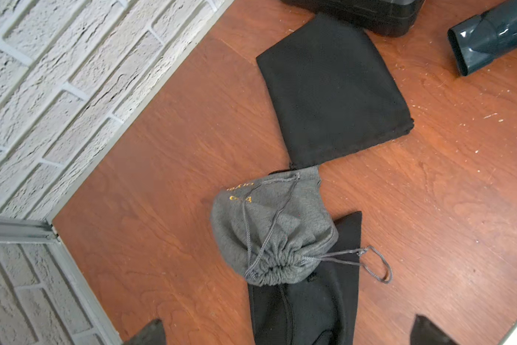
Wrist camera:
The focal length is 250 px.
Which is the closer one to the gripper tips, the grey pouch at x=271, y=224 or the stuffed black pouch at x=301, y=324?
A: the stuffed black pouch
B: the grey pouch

B

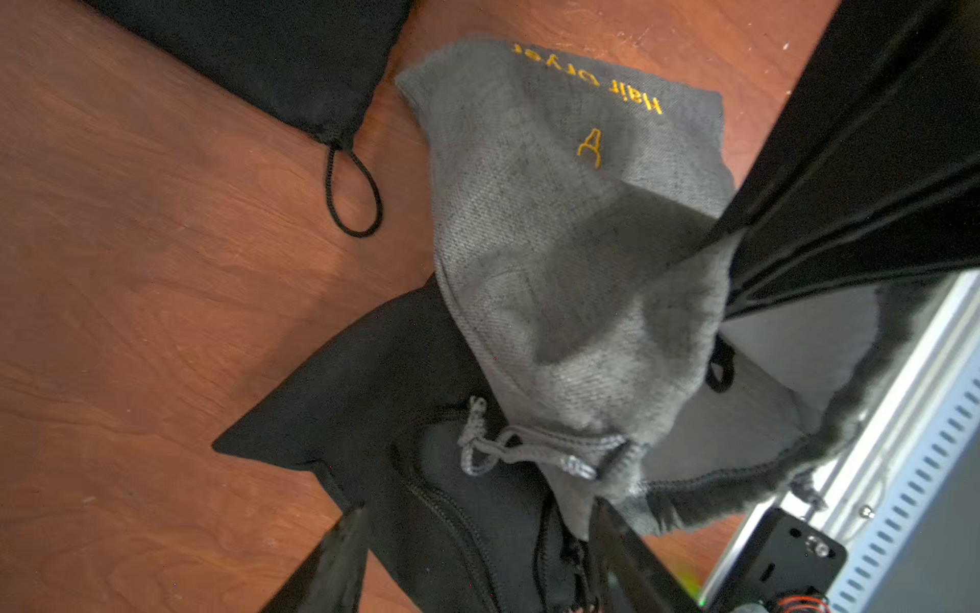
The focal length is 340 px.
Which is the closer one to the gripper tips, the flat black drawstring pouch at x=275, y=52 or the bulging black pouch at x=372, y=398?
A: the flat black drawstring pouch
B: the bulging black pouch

B

